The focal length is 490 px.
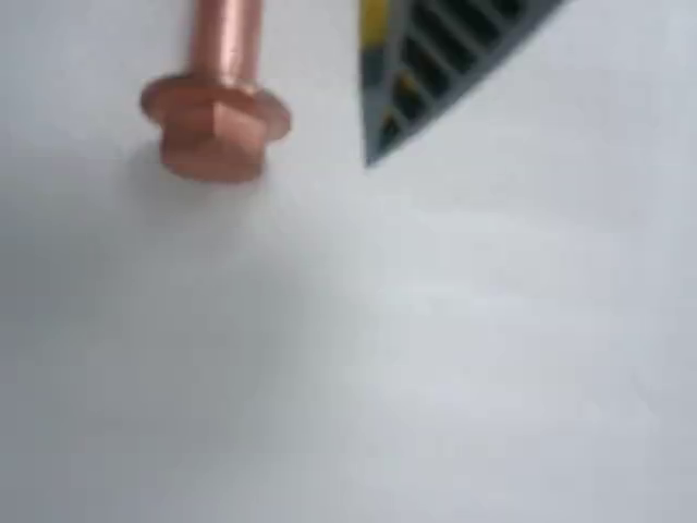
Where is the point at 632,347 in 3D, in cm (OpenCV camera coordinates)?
(8.9, 2.8, 14.9)

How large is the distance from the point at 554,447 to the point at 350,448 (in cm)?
6.4

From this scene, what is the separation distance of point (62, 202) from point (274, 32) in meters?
0.091

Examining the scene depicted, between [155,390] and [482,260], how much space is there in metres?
0.118

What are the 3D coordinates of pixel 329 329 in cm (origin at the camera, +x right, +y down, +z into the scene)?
(-0.2, 2.4, 16.2)

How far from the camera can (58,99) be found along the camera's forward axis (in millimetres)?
167

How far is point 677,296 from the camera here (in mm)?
147

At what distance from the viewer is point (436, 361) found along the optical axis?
15.8cm

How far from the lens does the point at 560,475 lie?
0.155 metres

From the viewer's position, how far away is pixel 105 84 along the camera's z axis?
0.166m

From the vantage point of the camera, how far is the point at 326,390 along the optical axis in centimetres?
16.4

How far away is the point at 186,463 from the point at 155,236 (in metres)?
0.079

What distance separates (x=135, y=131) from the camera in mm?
166

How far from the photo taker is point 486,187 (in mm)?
152

